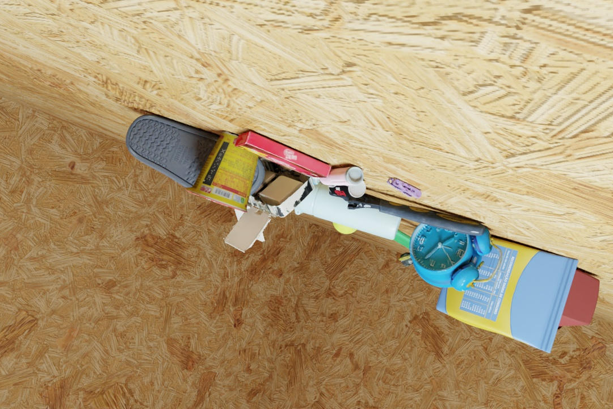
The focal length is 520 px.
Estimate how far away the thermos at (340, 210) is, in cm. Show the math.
Edge pixels: (304, 198), (399, 224)
Physical size across the view ~ 18.6 cm
Size in pixels = sqrt((399 - 304)**2 + (224 - 198)**2) = 98 px
Depth = focal length * physical size / size in pixels = 520 * 18.6 / 98 = 98.7 cm
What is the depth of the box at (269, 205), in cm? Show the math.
Edge pixels: (285, 166), (240, 250)
Physical size across the view ~ 17.4 cm
Size in pixels = sqrt((285 - 240)**2 + (250 - 166)**2) = 95 px
Depth = focal length * physical size / size in pixels = 520 * 17.4 / 95 = 95.2 cm
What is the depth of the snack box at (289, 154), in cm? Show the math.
Edge pixels: (238, 135), (328, 174)
Physical size across the view ~ 15.0 cm
Size in pixels = sqrt((328 - 238)**2 + (174 - 135)**2) = 98 px
Depth = focal length * physical size / size in pixels = 520 * 15.0 / 98 = 79.6 cm
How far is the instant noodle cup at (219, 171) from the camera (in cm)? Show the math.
Edge pixels: (237, 136), (211, 201)
Physical size across the view ~ 11.4 cm
Size in pixels = sqrt((237 - 211)**2 + (201 - 136)**2) = 70 px
Depth = focal length * physical size / size in pixels = 520 * 11.4 / 70 = 84.7 cm
